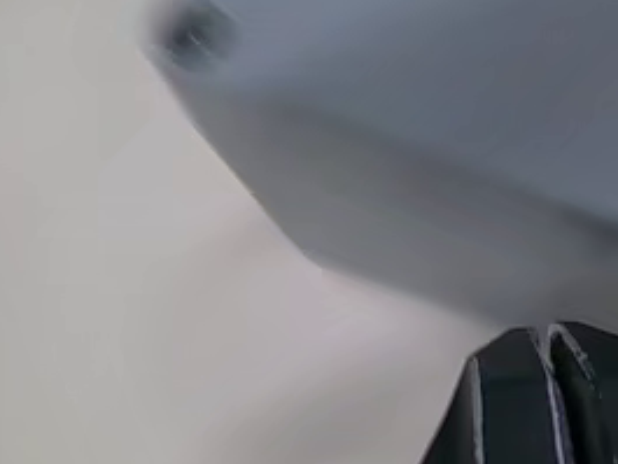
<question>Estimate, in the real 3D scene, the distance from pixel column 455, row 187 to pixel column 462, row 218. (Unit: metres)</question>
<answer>0.005</answer>
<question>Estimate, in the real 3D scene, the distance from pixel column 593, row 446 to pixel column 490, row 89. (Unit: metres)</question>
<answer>0.035</answer>
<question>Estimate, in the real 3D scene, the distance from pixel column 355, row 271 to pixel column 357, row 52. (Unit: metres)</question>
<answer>0.046</answer>
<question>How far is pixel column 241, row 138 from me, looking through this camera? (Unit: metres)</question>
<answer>0.103</answer>
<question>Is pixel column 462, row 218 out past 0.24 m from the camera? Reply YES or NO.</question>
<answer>NO</answer>
